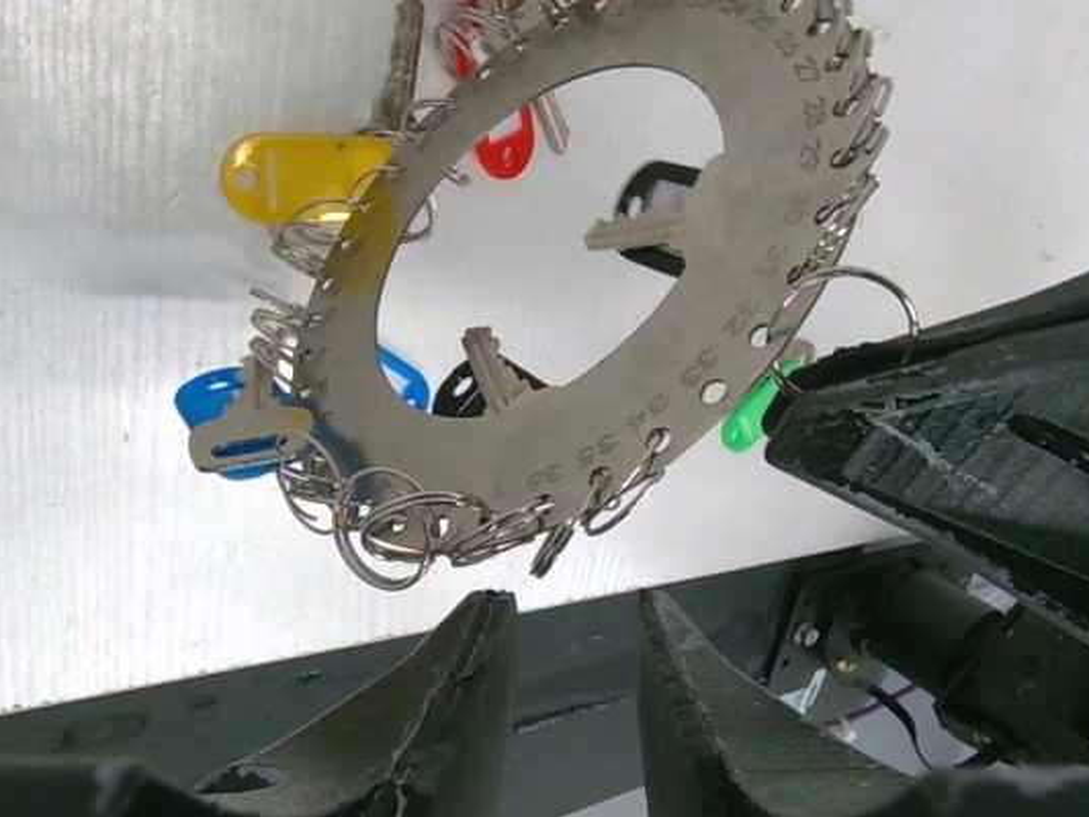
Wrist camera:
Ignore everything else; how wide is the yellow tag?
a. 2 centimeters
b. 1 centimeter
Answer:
a
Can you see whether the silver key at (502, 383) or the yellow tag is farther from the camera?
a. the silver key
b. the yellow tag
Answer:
b
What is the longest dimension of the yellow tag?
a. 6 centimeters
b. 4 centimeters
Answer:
b
